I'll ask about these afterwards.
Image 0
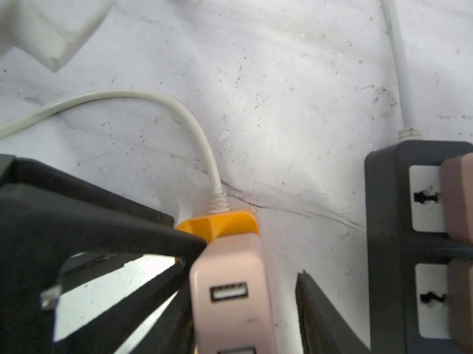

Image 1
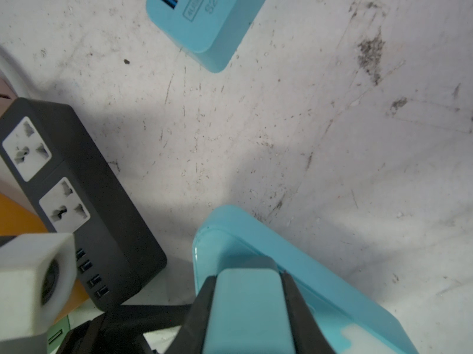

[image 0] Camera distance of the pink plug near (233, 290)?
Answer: 67 mm
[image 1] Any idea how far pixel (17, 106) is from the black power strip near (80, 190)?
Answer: 72 mm
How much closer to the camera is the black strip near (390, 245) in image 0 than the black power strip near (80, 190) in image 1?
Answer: 37 mm
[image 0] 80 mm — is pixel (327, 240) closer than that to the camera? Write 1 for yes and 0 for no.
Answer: 0
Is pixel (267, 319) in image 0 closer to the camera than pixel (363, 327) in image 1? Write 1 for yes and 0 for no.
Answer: 1
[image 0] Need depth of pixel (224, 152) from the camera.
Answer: 149 mm
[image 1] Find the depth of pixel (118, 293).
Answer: 154 mm
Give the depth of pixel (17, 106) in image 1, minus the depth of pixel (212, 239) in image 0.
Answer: 38 mm
